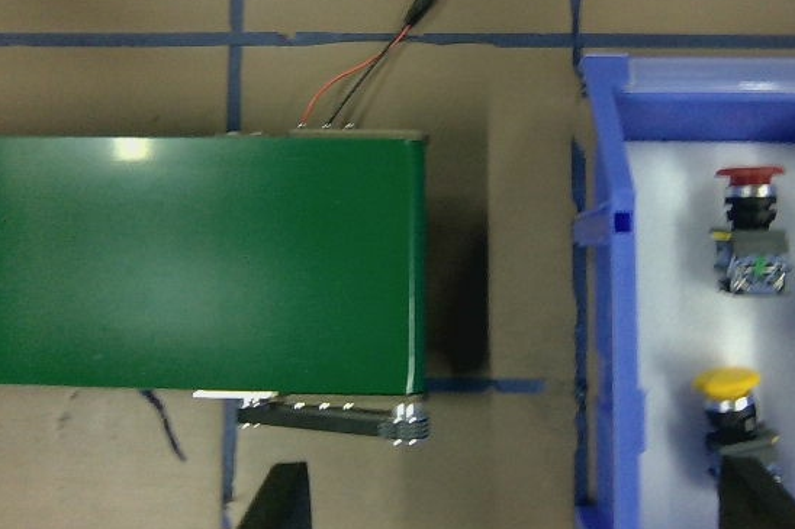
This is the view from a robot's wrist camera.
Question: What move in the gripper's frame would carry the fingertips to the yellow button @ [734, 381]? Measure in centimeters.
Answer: right 14.8 centimeters, then down 5.6 centimeters, then forward 23.3 centimeters

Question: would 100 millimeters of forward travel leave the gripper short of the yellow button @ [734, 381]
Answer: yes

